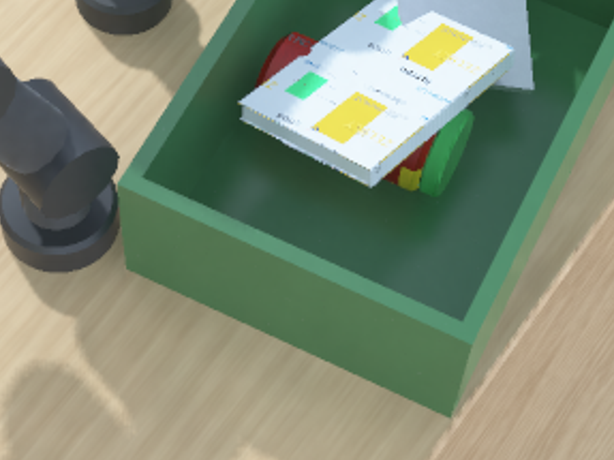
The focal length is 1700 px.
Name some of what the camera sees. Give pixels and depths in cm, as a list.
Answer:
- book (377, 88): 121.5 cm

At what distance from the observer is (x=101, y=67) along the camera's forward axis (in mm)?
1326

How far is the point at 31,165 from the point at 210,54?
157 millimetres

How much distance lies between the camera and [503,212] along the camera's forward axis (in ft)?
4.177

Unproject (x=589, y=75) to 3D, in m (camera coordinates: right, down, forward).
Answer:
(0.199, -0.109, 1.195)

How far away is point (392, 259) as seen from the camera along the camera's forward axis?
124.9 cm

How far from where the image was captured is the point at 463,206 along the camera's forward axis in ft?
4.181

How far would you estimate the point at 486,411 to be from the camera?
1.875 m

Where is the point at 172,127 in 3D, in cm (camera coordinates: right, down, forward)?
(-9.2, -7.0, 115.9)

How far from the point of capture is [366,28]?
1.268m

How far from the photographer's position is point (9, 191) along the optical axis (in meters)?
1.227

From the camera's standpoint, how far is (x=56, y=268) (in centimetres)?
122.5
